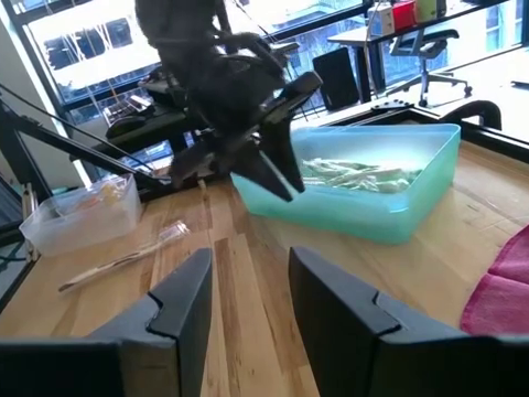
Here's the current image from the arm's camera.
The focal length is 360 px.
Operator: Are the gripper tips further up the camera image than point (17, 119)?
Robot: no
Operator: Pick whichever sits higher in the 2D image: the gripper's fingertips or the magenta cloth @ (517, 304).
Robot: the gripper's fingertips
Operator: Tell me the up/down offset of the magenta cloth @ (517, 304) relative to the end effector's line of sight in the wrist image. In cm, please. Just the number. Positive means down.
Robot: 11.9
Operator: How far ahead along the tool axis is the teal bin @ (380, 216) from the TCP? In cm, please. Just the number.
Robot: 24.7
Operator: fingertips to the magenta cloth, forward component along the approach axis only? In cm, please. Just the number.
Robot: 13.4
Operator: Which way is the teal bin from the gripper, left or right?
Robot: right
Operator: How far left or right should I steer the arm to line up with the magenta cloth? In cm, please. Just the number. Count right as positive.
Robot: 21.9
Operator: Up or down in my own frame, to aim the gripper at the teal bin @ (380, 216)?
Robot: down
